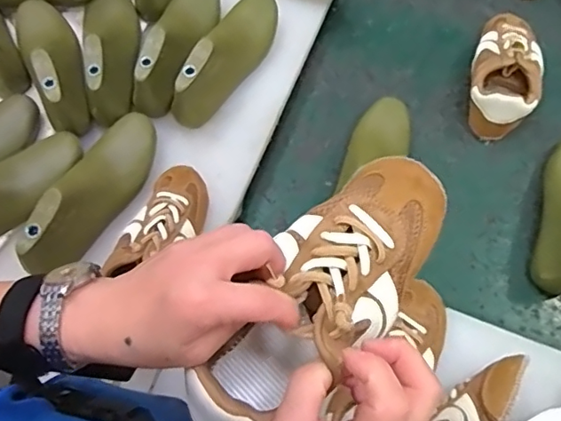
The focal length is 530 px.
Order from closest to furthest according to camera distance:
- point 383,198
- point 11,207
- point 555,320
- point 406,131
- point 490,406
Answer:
point 383,198, point 490,406, point 11,207, point 555,320, point 406,131

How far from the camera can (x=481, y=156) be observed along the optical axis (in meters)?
0.75

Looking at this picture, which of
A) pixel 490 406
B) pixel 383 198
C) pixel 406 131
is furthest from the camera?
pixel 406 131

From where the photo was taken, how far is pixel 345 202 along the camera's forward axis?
338 mm

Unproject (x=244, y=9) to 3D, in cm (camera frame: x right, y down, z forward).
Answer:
(-5.1, -28.2, 73.9)

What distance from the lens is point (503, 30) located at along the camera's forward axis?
0.79 metres

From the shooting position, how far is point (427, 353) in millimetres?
554

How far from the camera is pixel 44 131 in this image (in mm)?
672

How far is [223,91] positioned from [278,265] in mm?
431

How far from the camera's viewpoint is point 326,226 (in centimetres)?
33.3

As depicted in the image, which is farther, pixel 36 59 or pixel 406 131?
pixel 406 131

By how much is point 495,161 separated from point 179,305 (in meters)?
0.60

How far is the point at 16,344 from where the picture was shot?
0.30 m

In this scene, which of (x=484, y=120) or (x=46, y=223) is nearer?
(x=46, y=223)

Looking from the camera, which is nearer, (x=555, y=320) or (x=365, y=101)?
(x=555, y=320)

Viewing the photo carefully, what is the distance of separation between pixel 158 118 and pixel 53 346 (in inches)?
17.53

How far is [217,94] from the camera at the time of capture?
2.251 ft

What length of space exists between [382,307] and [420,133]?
0.48 m

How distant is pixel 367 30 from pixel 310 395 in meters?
0.68

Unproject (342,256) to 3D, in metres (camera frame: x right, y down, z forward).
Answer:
(0.037, 0.028, 0.325)

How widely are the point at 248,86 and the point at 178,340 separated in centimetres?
48.8

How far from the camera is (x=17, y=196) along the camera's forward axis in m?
0.60

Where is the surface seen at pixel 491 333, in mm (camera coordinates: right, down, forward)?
(235, 137, 603)
